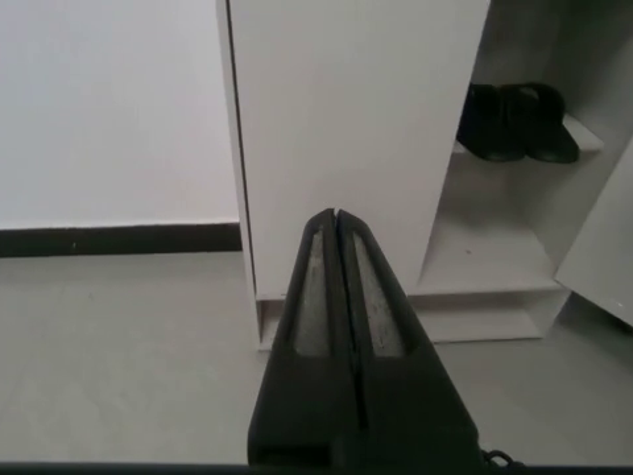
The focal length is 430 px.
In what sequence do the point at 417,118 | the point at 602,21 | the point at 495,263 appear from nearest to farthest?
the point at 417,118
the point at 602,21
the point at 495,263

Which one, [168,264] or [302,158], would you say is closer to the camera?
[302,158]

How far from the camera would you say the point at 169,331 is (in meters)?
0.814

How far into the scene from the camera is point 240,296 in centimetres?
88.3

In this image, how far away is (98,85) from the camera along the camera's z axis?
73.2 cm

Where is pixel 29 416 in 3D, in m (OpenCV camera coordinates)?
(-0.462, 0.288, 0.675)

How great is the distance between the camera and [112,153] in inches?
32.09

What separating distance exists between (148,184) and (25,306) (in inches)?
13.76

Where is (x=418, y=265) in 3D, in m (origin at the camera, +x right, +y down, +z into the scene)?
(0.153, 0.043, 0.663)

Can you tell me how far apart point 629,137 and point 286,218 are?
0.468 meters

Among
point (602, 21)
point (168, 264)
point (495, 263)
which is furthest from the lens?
point (168, 264)

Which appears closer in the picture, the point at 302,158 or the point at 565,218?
the point at 302,158

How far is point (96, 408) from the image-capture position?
2.267 ft

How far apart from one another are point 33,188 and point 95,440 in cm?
50.8

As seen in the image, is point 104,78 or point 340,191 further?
point 104,78

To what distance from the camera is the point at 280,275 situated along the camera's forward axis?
634 mm

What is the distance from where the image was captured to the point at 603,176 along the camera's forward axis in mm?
639

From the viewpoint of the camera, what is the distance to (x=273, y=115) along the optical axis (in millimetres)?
476

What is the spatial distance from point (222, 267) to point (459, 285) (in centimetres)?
49.8

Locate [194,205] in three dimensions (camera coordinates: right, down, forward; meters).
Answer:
(-0.257, -0.068, 0.903)

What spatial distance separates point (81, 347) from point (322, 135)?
0.613 metres

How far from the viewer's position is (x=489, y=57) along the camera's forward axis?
764 mm

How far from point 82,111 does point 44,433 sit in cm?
54.0
